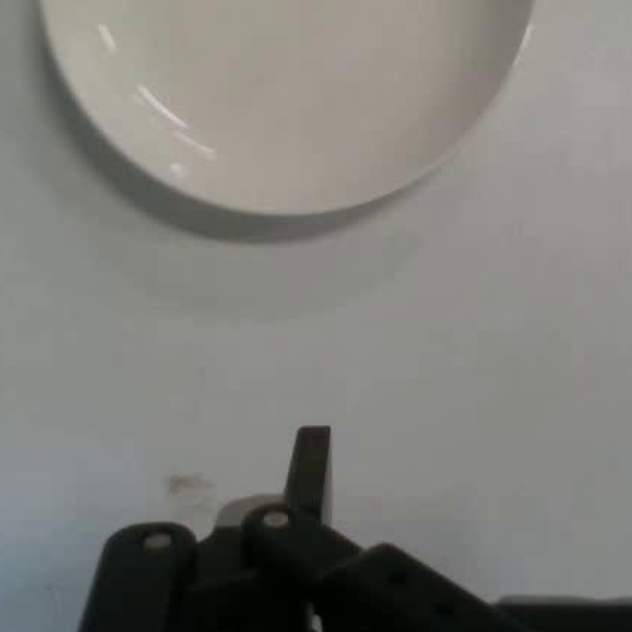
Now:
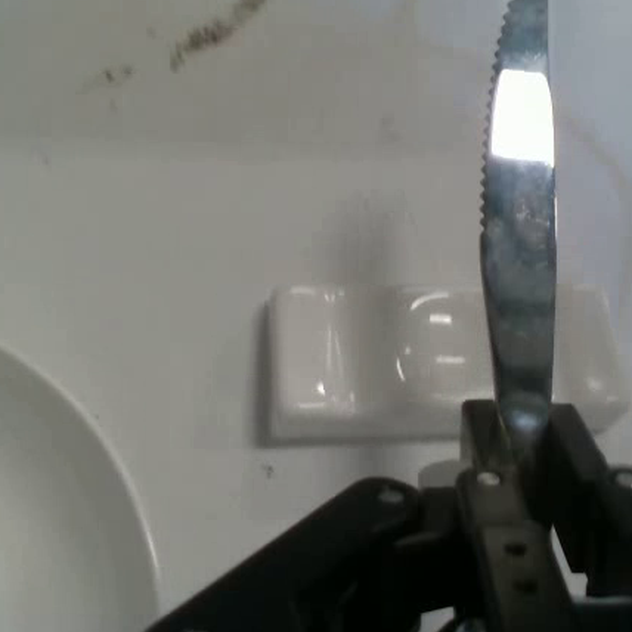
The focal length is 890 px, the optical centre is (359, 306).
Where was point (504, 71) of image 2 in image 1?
out of view
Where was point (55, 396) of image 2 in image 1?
out of view
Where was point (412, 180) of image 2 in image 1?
out of view
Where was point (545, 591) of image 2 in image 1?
on the gripper
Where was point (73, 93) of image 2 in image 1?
out of view
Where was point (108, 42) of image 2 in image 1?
out of view
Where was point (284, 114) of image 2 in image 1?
out of view
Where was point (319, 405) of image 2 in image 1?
out of view
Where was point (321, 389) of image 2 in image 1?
out of view
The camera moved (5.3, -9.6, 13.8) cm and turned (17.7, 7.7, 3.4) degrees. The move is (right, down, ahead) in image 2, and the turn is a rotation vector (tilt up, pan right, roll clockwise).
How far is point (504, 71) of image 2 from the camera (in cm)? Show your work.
Same point in image 1: out of view, so can't triangulate
Depth by eye ≈ 17.6 cm
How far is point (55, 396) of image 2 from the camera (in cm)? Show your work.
Same point in image 1: out of view, so can't triangulate
Depth by eye ≈ 22.0 cm
